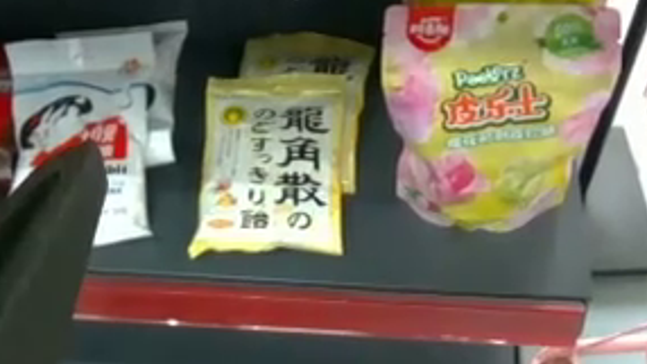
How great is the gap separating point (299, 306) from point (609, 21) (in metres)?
0.333

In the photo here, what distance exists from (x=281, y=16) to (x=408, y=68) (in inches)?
9.97

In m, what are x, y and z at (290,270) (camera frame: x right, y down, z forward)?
(-0.028, 0.076, 0.631)

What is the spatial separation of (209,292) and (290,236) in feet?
0.280

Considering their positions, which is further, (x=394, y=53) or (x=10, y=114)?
(x=10, y=114)

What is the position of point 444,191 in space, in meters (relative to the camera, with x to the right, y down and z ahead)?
(0.100, 0.008, 0.612)

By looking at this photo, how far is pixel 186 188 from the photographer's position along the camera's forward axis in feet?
2.238

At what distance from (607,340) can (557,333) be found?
15.51 inches

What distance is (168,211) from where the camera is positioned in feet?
2.202

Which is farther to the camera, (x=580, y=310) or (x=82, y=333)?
(x=82, y=333)

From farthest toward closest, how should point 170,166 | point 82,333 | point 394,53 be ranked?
point 82,333
point 170,166
point 394,53

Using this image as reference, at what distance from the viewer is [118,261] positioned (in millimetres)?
648

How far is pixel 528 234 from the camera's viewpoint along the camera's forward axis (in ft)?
2.105

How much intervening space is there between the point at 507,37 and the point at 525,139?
0.081 m

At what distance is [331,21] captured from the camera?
2.505 feet

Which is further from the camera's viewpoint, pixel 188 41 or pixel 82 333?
pixel 82 333

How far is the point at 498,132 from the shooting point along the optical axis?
568mm

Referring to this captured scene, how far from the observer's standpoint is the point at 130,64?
0.718 m

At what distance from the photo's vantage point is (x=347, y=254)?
0.638m

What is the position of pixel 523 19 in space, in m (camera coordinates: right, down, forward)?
(0.145, -0.117, 0.537)

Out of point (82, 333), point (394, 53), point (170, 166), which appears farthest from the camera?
point (82, 333)

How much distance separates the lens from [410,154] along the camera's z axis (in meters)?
0.617

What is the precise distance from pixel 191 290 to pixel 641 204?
89.5cm
